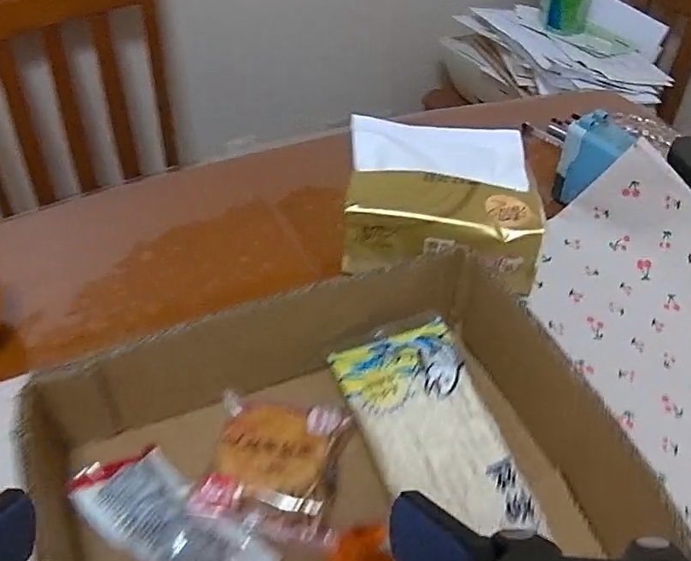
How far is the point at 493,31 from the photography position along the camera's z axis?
1146 mm

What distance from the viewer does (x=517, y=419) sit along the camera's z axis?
1.127 ft

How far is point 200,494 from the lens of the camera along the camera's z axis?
276mm

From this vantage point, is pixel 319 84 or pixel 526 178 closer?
pixel 526 178

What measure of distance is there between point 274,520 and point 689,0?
1.332 metres

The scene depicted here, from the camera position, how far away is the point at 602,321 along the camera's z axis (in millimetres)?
425

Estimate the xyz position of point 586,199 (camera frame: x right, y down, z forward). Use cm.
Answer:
(19.7, -6.7, 48.7)

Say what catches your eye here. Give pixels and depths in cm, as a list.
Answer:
- bare wooden tabletop (212,237): 47.3 cm
- snack packets (187,544): 26.5 cm
- box (537,338): 31.4 cm

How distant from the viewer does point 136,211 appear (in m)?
0.494

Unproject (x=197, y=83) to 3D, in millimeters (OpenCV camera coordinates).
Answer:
(-274, -388, 1176)

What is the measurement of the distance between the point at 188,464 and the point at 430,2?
48.74 inches

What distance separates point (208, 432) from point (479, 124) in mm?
434

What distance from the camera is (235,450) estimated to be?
28.9cm

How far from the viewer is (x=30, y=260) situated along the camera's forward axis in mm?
445

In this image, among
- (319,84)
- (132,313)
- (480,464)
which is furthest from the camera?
(319,84)

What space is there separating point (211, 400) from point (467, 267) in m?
0.163

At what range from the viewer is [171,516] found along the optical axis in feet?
0.890

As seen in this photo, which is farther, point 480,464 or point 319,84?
point 319,84
